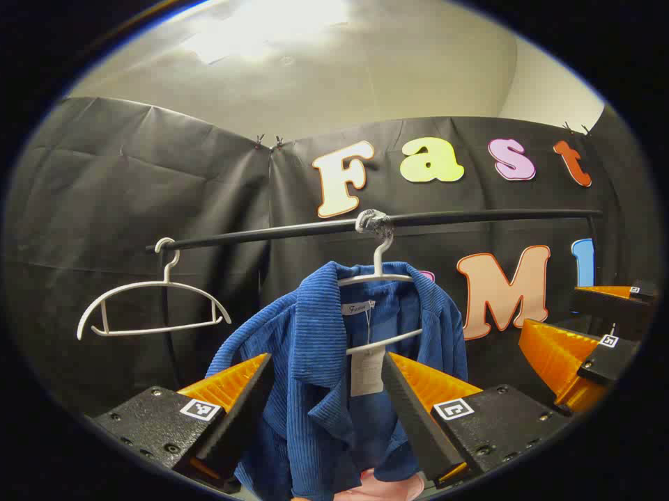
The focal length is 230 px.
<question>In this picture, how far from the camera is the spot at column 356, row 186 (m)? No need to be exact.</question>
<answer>Along the camera's viewing axis, the spot at column 356, row 186 is 0.78 metres out.</answer>
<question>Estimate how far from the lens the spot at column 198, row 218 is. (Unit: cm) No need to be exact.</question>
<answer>Relative to the camera, the spot at column 198, row 218 sits at a depth of 62 centimetres.</answer>
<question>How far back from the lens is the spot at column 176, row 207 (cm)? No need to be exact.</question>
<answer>The range from the camera to the spot at column 176, row 207 is 55 centimetres.</answer>
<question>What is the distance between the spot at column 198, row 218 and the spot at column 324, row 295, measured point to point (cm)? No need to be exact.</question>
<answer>As the crow flies, the spot at column 198, row 218 to the spot at column 324, row 295 is 64 centimetres.</answer>
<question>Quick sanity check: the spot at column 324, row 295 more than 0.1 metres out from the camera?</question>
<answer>Yep</answer>
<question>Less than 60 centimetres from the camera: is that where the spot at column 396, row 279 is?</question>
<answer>Yep</answer>
